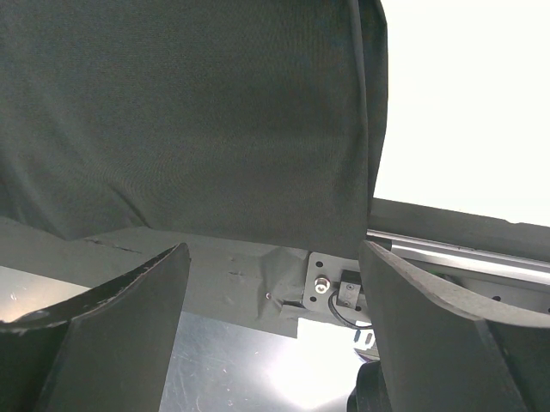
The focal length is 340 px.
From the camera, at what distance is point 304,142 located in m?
0.228

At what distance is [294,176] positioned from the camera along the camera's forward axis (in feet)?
0.796

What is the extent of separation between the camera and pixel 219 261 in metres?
0.314

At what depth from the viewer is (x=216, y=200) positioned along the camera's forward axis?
27.7 centimetres

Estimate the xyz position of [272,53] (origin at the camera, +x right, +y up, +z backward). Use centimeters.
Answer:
(-0.2, 10.2, -21.6)

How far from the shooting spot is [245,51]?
0.722ft

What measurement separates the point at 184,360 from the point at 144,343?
13.34 inches

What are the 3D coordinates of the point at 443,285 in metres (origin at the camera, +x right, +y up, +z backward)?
(0.046, -0.021, -0.093)

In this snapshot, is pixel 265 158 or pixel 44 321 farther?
pixel 265 158

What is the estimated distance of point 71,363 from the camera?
65mm

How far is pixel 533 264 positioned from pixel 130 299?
0.280 m

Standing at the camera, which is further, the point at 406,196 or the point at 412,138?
the point at 406,196

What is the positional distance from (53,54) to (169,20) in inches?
4.01

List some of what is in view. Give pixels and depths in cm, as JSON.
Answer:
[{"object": "mat", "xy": [190, 112], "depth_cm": 24.6}]

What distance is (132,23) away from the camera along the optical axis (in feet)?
0.751

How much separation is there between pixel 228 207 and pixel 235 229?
0.073ft

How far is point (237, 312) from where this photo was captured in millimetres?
340

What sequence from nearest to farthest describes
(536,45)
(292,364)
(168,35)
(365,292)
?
1. (365,292)
2. (536,45)
3. (168,35)
4. (292,364)
